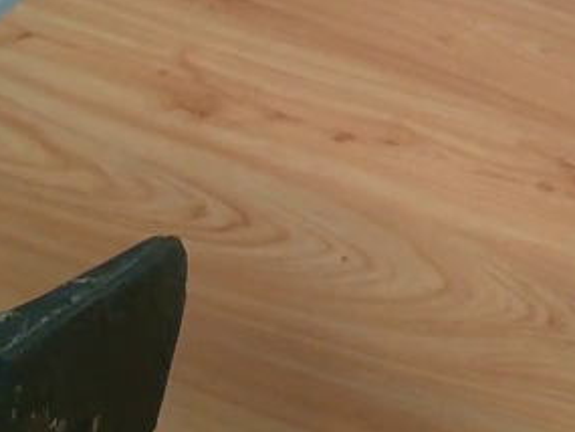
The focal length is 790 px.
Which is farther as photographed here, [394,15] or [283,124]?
[394,15]

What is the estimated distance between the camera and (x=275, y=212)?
13.09 inches

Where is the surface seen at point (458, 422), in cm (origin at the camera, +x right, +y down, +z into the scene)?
(6.1, 7.3, 27.7)

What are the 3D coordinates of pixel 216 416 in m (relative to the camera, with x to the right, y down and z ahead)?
(-0.022, 0.067, 0.274)

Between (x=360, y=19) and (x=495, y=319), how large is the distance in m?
0.20

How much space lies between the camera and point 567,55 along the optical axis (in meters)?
0.42

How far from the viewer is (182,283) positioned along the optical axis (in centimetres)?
15.9

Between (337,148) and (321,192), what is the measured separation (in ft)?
0.09

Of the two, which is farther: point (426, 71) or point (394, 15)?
point (394, 15)

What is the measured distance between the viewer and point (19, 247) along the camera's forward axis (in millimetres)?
313

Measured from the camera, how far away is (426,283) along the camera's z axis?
31.4cm

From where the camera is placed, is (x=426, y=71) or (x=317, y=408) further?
(x=426, y=71)

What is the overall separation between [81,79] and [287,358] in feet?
0.56

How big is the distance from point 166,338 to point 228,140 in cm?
21.8

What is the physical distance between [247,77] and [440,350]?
0.17 metres

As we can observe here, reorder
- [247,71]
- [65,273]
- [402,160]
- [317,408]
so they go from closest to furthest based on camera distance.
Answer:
[317,408], [65,273], [402,160], [247,71]

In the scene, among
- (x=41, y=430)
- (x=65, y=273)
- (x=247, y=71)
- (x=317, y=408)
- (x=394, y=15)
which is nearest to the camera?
(x=41, y=430)

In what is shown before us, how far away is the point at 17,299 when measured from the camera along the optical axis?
298 millimetres

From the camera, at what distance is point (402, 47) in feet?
1.35

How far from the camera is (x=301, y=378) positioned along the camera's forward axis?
0.933 feet

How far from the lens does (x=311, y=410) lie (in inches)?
10.91

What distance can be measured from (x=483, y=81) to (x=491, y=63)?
1.8 centimetres

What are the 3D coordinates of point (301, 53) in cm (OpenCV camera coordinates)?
(0.8, -8.3, 40.1)
